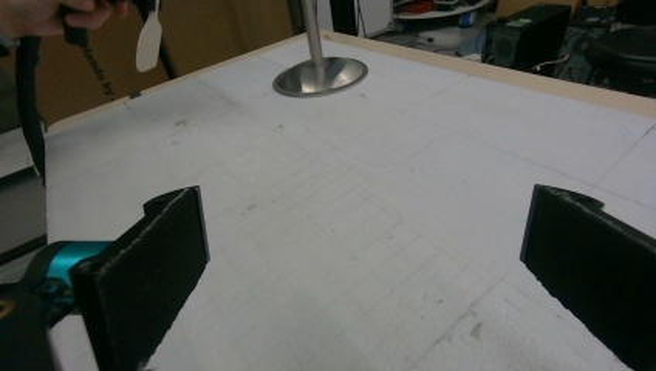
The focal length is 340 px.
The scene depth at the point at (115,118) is 52.3 cm.
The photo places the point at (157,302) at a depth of 6.6 cm.
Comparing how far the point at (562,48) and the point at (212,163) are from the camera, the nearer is the point at (212,163).
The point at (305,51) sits 64.5 cm from the camera.
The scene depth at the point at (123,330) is 5.7 cm.
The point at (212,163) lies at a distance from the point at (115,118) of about 26.8 cm.
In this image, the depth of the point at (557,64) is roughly 147.9 cm.
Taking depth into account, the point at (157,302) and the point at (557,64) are 185.0 cm apart.
